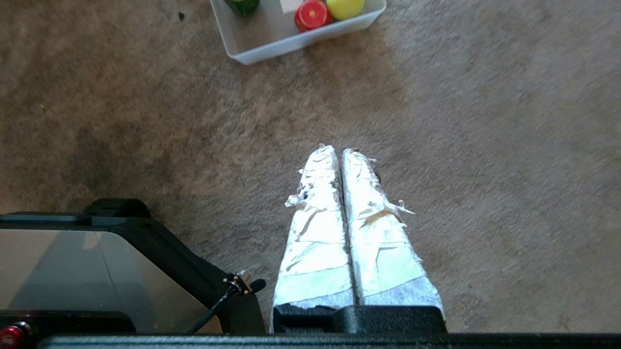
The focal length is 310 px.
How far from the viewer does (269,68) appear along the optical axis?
56.9cm

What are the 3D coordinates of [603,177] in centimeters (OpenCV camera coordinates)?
(57.2, 0.0, 59.6)

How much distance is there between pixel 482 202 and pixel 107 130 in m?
0.720

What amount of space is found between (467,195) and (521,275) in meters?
0.197

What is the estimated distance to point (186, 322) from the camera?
349mm

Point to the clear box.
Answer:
(271,46)

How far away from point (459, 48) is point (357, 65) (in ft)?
0.632

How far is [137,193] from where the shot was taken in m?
0.583

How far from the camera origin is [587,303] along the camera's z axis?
61.1 centimetres

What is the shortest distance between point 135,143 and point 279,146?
0.877ft

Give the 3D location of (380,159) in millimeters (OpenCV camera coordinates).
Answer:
(131, -32, 580)

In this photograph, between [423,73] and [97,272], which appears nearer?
[97,272]

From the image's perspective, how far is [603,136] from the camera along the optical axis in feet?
1.936

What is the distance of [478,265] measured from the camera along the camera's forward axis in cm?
60.3

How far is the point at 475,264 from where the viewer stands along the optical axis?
603 millimetres

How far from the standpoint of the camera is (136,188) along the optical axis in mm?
583

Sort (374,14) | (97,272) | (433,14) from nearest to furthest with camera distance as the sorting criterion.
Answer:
(97,272) → (374,14) → (433,14)

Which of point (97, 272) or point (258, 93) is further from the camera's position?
point (258, 93)
